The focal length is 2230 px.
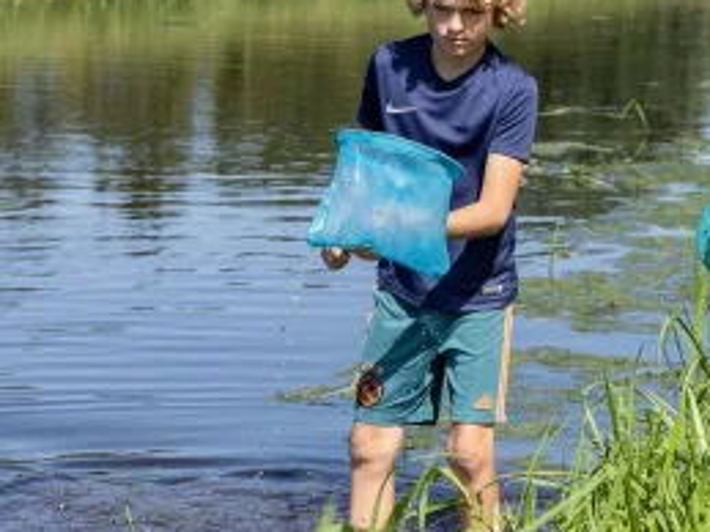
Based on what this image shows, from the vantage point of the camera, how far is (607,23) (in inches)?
1023

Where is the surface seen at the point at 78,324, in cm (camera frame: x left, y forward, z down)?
(97, 784, 21)

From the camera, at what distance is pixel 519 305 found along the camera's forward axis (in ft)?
27.0

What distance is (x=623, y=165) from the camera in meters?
12.4

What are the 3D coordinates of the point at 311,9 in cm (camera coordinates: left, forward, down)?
(52, 2643, -304)

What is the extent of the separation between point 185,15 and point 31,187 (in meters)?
13.5

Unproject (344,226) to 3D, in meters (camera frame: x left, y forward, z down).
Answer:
(0.02, 4.28, -0.08)

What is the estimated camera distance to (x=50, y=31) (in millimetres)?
21464

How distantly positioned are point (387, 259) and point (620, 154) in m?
8.78

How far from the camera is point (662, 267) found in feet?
29.7

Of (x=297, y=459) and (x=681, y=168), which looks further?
(x=681, y=168)

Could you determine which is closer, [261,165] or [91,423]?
[91,423]

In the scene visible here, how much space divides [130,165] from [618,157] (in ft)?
9.29

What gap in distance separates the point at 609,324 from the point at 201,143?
5636mm

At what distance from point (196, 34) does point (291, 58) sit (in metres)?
2.86

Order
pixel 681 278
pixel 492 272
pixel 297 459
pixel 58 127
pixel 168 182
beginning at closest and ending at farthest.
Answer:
pixel 492 272 → pixel 297 459 → pixel 681 278 → pixel 168 182 → pixel 58 127

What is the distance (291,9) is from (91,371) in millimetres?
19469

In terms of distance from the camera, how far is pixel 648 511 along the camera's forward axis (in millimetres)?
3868

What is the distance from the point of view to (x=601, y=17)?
88.7ft

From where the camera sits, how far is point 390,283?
15.2ft

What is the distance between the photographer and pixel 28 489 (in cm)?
580

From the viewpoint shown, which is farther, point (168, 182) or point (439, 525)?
point (168, 182)

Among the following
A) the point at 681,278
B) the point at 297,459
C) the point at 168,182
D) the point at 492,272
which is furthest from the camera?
the point at 168,182
